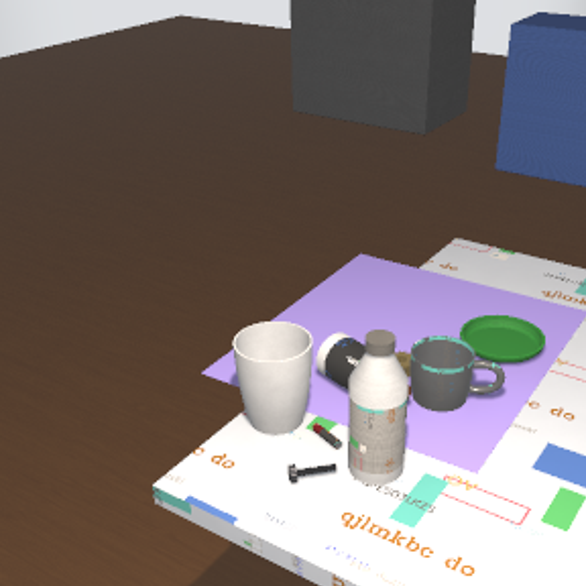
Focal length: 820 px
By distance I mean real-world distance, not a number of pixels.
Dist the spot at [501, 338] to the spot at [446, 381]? 19.5 cm
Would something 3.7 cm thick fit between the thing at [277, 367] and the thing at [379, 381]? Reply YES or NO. YES
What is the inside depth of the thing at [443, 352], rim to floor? 5.7 cm
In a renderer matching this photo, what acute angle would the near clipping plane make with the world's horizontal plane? 62°
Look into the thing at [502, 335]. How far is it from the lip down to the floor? 1.3 cm
